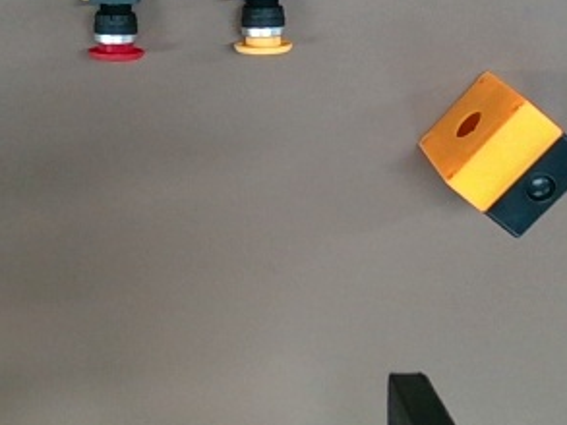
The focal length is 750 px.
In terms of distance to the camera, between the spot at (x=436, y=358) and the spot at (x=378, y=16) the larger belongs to the spot at (x=436, y=358).
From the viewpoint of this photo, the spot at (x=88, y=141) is 53cm away.
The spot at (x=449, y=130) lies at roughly 53cm from the camera.
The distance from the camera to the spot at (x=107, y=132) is 53cm.
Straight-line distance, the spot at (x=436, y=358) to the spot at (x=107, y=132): 32cm.
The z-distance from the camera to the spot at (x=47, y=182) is 54cm.
